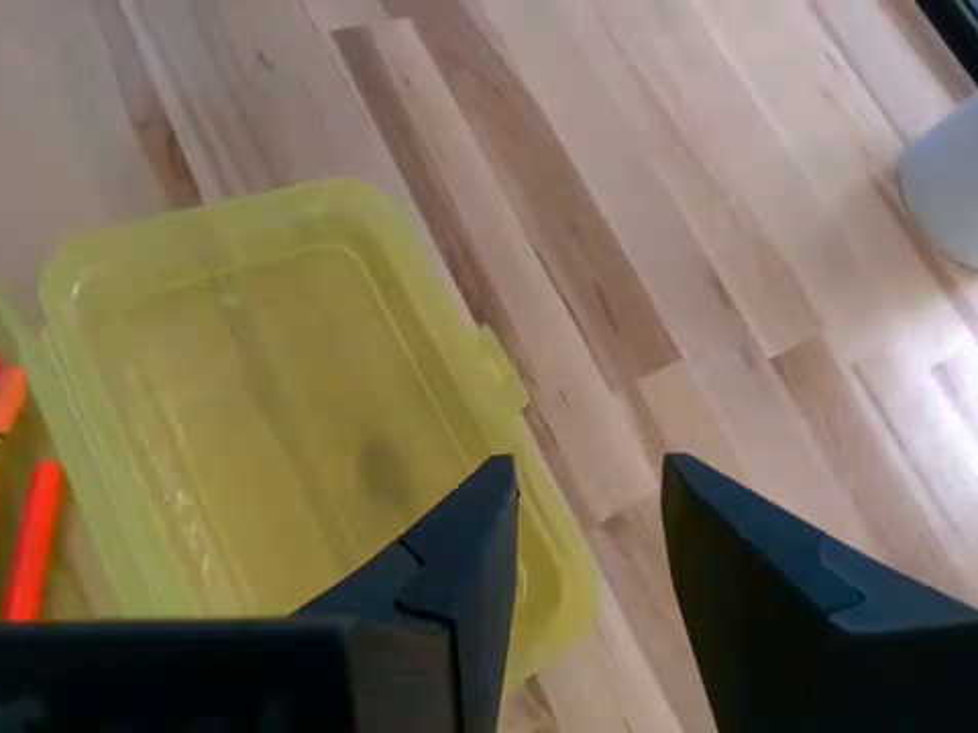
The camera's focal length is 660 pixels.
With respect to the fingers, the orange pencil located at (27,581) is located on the left.
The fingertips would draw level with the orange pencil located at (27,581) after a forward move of 3 inches.
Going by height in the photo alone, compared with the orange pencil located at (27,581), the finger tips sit higher.
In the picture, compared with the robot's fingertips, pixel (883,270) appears higher.
